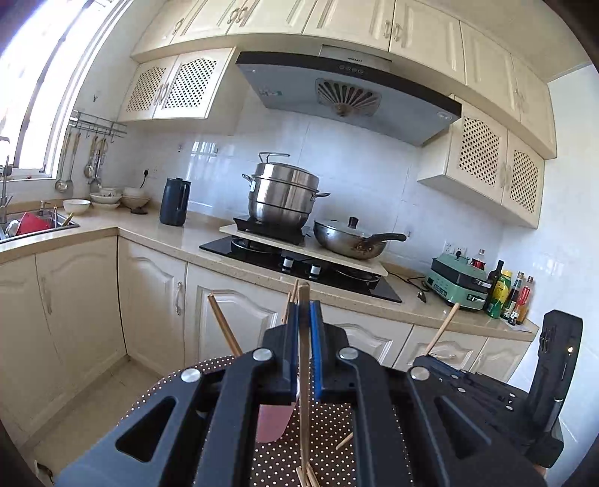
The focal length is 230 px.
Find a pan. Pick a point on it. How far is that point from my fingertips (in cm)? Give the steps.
Where the fingertips would meet: at (301, 310), depth ≈ 13.1 cm
Pan: at (348, 238), depth ≈ 82.1 cm
Forward = object depth − fingertip depth = 82.1 − 13.1 = 69.0 cm
Right of the fingertips ≈ 17.0 cm
Down from the fingertips ≈ -7.9 cm
Distance = √(forward² + right² + down²) = √(69.0² + 17.0² + (-7.9)²) = 71.5 cm
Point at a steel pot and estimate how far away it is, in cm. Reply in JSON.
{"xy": [283, 199], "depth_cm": 86.1}
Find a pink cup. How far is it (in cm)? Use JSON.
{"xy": [273, 422], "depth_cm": 24.1}
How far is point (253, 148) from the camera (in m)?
1.202
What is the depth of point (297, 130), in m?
1.157
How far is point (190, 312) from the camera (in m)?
0.777
